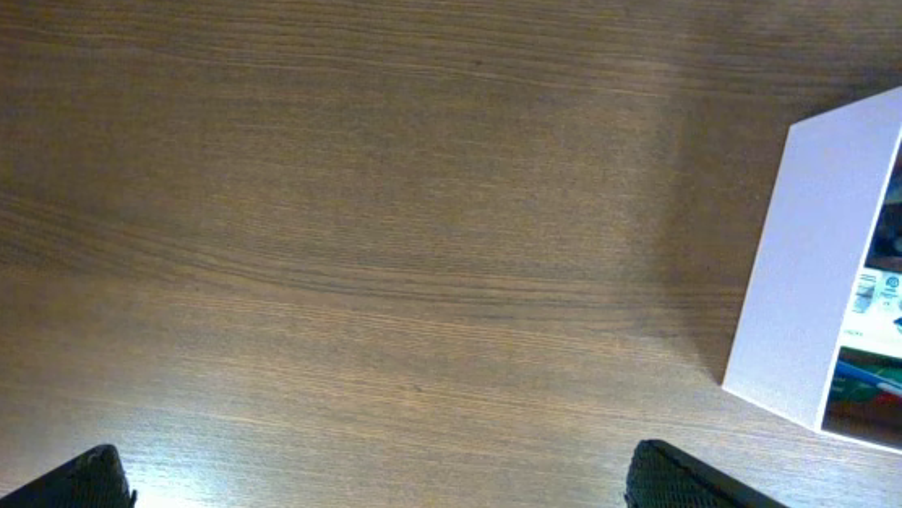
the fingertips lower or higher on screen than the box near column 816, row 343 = lower
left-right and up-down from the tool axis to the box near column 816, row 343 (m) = 0.242 to the right / 0.086 down
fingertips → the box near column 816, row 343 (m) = 0.313
